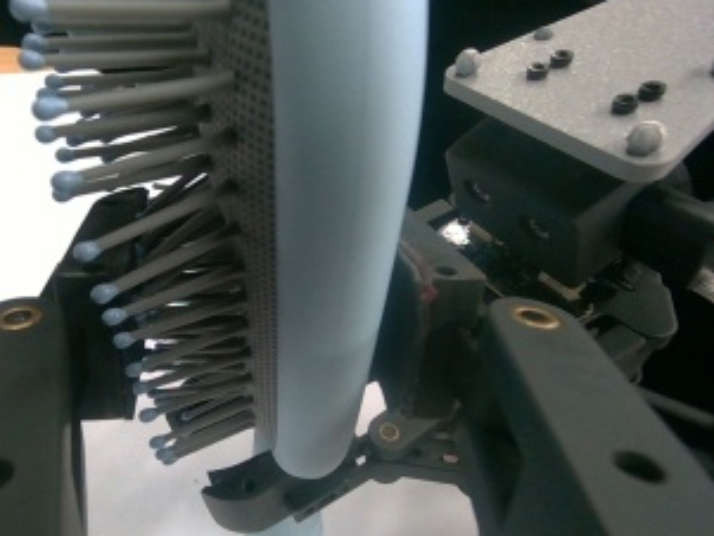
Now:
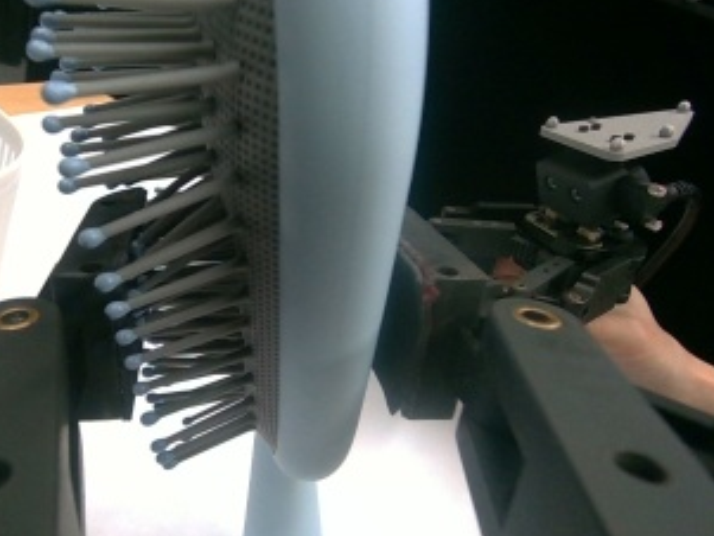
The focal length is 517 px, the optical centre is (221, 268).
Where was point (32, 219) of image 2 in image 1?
out of view
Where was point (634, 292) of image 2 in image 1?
hidden
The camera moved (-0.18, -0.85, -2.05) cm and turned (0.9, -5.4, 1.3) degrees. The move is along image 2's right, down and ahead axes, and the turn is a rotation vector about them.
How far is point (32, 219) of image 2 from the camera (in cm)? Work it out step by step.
Match in image 1: out of view, so can't triangulate
Estimated depth ~ 36.1 cm
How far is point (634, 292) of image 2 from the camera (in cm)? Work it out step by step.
Match in image 1: hidden, so can't triangulate
Estimated depth ~ 29.2 cm
